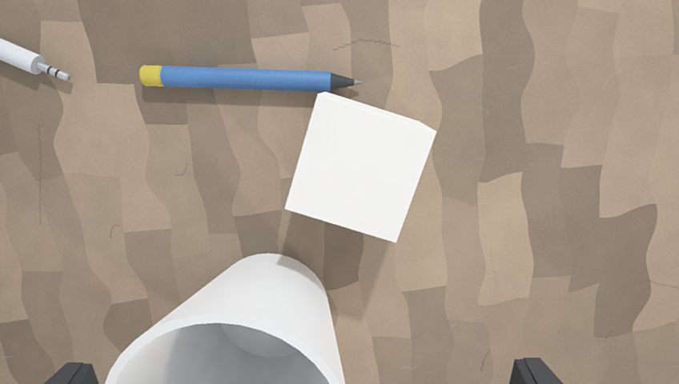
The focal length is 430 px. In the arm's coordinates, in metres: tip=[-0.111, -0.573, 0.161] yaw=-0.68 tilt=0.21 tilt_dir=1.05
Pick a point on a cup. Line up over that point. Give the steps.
Cup: at (239, 350)
Where the gripper would land: (326, 248)
Error right in the picture ~ -0.045 m
Error up in the picture ~ -0.051 m
Picture right, in the arm's axes = (cos(yaw), sin(yaw)) = (cos(-0.68), sin(-0.68)) = (0.778, -0.629)
Picture up, in the arm's axes = (-sin(yaw), cos(yaw)) = (0.629, 0.778)
Move = error right * picture right + error up * picture up = -0.045 * (0.778, -0.629) + (-0.051) * (0.629, 0.778) = (-0.067, -0.011) m
Goal = tip + move = (-0.111, -0.573) + (-0.067, -0.011) = (-0.178, -0.584) m
Distance to move = sqrt((-0.067)**2 + (-0.011)**2) = 0.068 m
Lined up before the move (within 0.02 m)? 0.068 >= 0.02, so no
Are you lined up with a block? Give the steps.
Block: at (359, 166)
Where the gripper would land: (326, 248)
Error right in the picture ~ 0.016 m
Error up in the picture ~ 0.047 m
Picture right, in the arm's axes = (cos(yaw), sin(yaw)) = (cos(-0.68), sin(-0.68)) = (0.778, -0.629)
Picture up, in the arm's axes = (-sin(yaw), cos(yaw)) = (0.629, 0.778)
Move = error right * picture right + error up * picture up = 0.016 * (0.778, -0.629) + 0.047 * (0.629, 0.778) = (0.042, 0.027) m
Goal = tip + move = (-0.111, -0.573) + (0.042, 0.027) = (-0.069, -0.546) m
Distance to move = sqrt(0.042**2 + 0.027**2) = 0.050 m
Lined up (within 0.02 m)? 0.050 >= 0.02, so no
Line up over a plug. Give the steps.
Plug: at (28, 60)
Where the gripper would land: (326, 248)
Error right in the picture ~ -0.123 m
Error up in the picture ~ 0.088 m
Picture right, in the arm's axes = (cos(yaw), sin(yaw)) = (cos(-0.68), sin(-0.68)) = (0.778, -0.629)
Picture up, in the arm's axes = (-sin(yaw), cos(yaw)) = (0.629, 0.778)
Move = error right * picture right + error up * picture up = -0.123 * (0.778, -0.629) + 0.088 * (0.629, 0.778) = (-0.040, 0.146) m
Goal = tip + move = (-0.111, -0.573) + (-0.040, 0.146) = (-0.151, -0.427) m
Distance to move = sqrt((-0.040)**2 + 0.146**2) = 0.151 m
Lined up before the move (within 0.02 m)? 0.151 >= 0.02, so no
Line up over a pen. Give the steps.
Pen: at (243, 78)
Where the gripper would land: (326, 248)
Error right in the picture ~ -0.032 m
Error up in the picture ~ 0.079 m
Picture right, in the arm's axes = (cos(yaw), sin(yaw)) = (cos(-0.68), sin(-0.68)) = (0.778, -0.629)
Picture up, in the arm's axes = (-sin(yaw), cos(yaw)) = (0.629, 0.778)
Move = error right * picture right + error up * picture up = -0.032 * (0.778, -0.629) + 0.079 * (0.629, 0.778) = (0.025, 0.082) m
Goal = tip + move = (-0.111, -0.573) + (0.025, 0.082) = (-0.086, -0.491) m
Distance to move = sqrt(0.025**2 + 0.082**2) = 0.086 m
Lined up before the move (within 0.02 m)? 0.086 >= 0.02, so no
